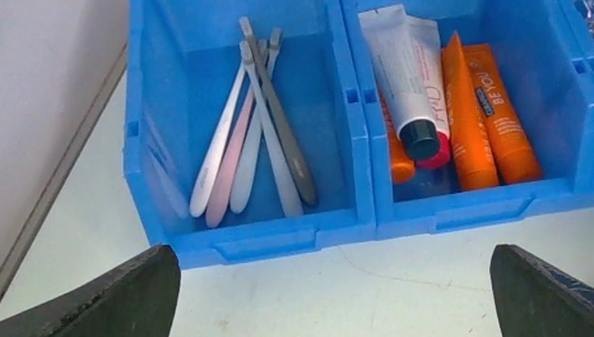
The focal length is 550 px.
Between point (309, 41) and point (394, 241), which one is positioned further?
point (309, 41)

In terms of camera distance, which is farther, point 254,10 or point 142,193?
point 254,10

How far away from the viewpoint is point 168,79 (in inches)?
17.73

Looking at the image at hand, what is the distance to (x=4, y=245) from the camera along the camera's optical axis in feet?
1.601

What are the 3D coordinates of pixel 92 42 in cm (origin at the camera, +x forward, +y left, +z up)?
(55.3, 19.8, 12.2)

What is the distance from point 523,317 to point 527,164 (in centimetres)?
32.2

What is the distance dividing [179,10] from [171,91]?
0.268ft

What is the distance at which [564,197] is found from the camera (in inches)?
14.64

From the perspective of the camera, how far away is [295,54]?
0.516m

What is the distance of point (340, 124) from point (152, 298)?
0.281 m

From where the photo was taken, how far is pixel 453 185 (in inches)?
17.10

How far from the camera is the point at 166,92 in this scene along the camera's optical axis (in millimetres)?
438

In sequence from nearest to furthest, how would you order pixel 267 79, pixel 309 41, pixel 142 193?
pixel 142 193 < pixel 267 79 < pixel 309 41

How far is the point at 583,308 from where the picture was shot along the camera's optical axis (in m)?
0.092

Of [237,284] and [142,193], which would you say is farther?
[237,284]

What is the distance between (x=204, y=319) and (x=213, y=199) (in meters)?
0.094

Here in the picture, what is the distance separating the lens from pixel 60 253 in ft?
1.461

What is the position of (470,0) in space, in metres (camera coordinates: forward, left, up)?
(0.506, -0.163, 0.156)

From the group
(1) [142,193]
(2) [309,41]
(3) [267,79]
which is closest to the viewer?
(1) [142,193]

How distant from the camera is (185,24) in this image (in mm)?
500

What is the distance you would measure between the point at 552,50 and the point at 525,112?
69 millimetres

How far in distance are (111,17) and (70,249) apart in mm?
250

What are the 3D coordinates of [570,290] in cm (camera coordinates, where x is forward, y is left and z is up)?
(10.1, -5.3, -2.3)
